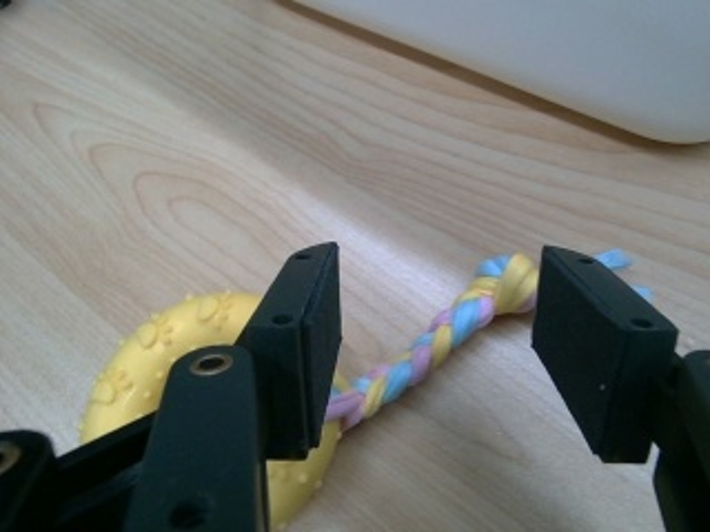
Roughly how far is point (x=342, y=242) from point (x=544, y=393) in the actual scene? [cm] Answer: About 8.2cm apart.
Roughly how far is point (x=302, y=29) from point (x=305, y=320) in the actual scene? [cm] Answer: About 19.9cm apart.
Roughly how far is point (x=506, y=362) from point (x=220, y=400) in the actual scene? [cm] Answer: About 10.0cm apart.
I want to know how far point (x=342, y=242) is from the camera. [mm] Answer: It's about 169mm away.
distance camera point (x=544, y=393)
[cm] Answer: Estimated at 13.4cm.
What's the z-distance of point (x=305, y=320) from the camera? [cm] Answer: Estimated at 7.7cm.
